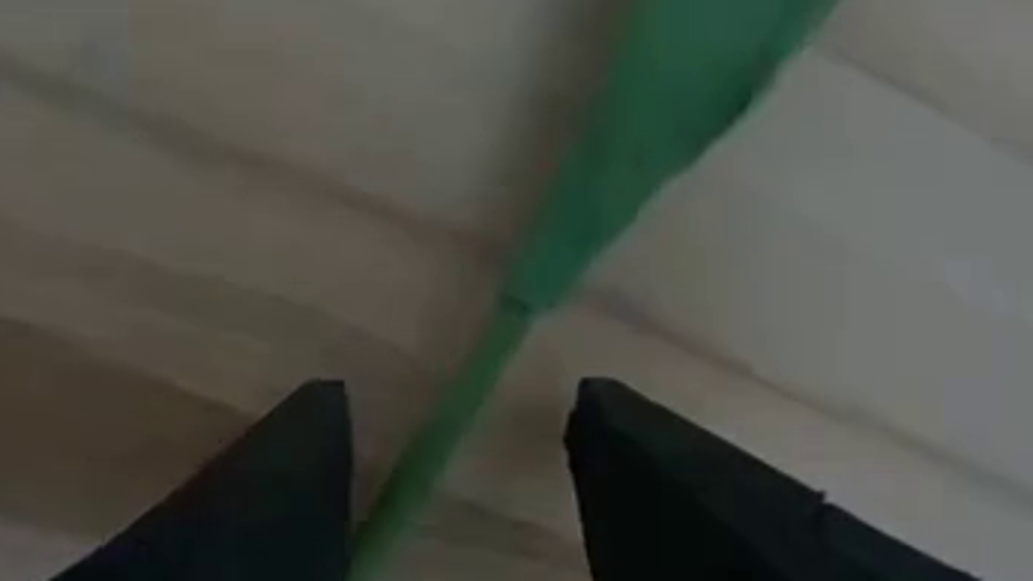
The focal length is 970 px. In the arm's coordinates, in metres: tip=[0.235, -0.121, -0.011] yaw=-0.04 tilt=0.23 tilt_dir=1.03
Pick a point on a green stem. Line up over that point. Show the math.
Green stem: at (564, 247)
Spot straight below the gripper: (470, 412)
Gap right in the image ≈ 0.010 m
Gap up in the image ≈ 0.019 m
Image right, in the arm's axes = (cos(yaw), sin(yaw)) = (cos(-0.04), sin(-0.04)) = (0.999, -0.040)
Image up, in the arm's axes = (-sin(yaw), cos(yaw)) = (0.040, 0.999)
Move = gap right × image right + gap up × image up = 0.010 × (0.999, -0.040) + 0.019 × (0.040, 0.999) = (0.011, 0.019) m
New position = tip + move = (0.235, -0.121) + (0.011, 0.019) = (0.246, -0.102) m
Length of the move = √(0.011² + 0.019²) = 0.022 m
Lined up to begin with (within 0.02 m)? 0.022 ≥ 0.02, so no
